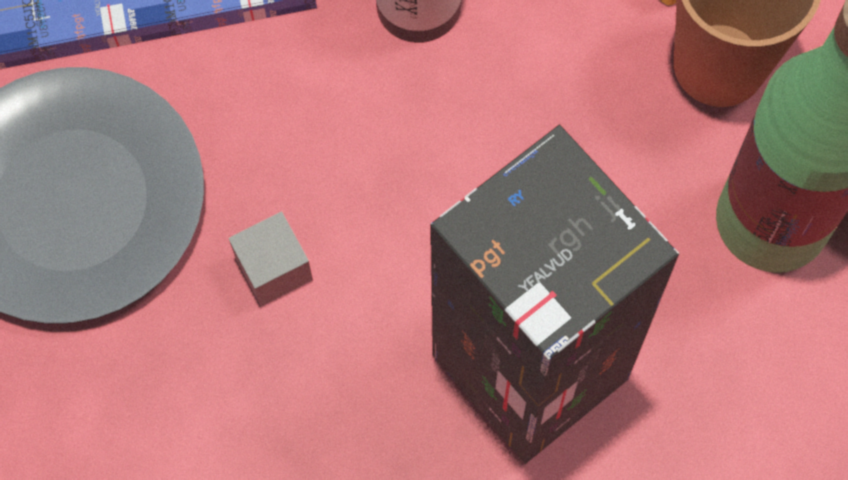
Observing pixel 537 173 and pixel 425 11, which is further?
pixel 425 11

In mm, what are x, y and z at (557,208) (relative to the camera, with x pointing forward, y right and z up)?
(680, 54, 13)

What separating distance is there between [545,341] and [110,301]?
0.935 ft

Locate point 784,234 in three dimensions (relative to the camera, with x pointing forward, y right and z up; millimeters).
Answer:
(823, 175, 3)

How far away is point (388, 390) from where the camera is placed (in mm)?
856

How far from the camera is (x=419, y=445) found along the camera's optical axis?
0.847 metres

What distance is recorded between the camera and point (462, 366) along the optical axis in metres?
0.814

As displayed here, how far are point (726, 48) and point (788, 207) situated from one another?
0.087 m

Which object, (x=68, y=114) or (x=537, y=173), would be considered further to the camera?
(x=68, y=114)

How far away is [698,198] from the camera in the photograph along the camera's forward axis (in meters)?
0.890

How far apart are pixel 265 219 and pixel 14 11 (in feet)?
0.616

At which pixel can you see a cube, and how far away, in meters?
[271,258], 0.849 meters

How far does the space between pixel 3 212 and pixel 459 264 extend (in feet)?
1.022

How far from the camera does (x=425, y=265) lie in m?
0.879

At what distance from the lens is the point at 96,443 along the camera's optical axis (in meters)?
0.849

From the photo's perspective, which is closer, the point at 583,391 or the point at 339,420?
the point at 583,391

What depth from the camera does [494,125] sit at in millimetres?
905

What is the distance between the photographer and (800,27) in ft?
2.683
